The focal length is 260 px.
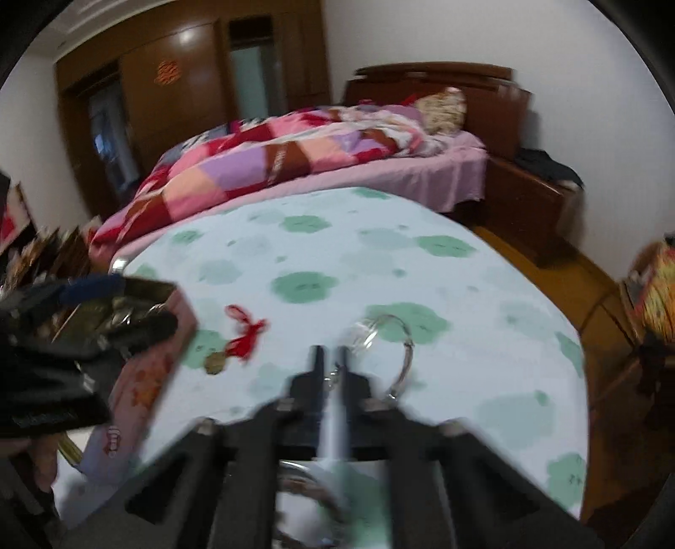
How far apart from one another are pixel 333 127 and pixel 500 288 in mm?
1196

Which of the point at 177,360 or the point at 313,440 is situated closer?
the point at 313,440

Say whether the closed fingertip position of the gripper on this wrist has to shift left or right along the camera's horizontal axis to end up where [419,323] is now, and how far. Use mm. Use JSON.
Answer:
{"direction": "right", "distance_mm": 75}

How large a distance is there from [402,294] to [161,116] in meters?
3.337

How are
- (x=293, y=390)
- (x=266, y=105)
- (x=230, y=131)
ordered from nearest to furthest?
1. (x=293, y=390)
2. (x=230, y=131)
3. (x=266, y=105)

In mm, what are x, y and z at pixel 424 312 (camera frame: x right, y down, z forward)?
(84, 21, 216)

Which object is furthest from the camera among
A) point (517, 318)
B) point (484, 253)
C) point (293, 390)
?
point (484, 253)

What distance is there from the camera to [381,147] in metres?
1.031

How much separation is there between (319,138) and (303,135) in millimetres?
90

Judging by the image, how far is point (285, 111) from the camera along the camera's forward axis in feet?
8.665

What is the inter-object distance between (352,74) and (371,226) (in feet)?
10.103

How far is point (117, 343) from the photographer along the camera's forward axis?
0.084m

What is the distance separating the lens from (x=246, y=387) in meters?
0.183

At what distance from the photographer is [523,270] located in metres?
1.077

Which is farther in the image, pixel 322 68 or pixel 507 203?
pixel 322 68

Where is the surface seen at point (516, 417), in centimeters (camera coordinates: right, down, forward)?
(13.0, 9.0, 12.8)

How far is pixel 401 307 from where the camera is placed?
0.735 feet

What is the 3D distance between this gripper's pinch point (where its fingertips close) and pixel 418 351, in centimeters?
9.2

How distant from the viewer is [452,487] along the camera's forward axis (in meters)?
0.047

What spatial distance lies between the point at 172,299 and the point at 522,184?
4.883 ft

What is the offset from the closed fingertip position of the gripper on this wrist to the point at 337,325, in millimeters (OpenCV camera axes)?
(6, -5, 90)

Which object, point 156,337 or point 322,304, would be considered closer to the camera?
point 156,337

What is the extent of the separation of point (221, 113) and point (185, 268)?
10.261 feet

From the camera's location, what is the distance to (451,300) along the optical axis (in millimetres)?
219

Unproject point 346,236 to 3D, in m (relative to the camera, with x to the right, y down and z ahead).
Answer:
(0.021, -0.063, 0.310)

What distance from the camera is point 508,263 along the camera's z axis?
9.70 inches

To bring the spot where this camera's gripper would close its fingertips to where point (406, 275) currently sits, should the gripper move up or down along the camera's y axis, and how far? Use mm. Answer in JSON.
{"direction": "up", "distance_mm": 49}
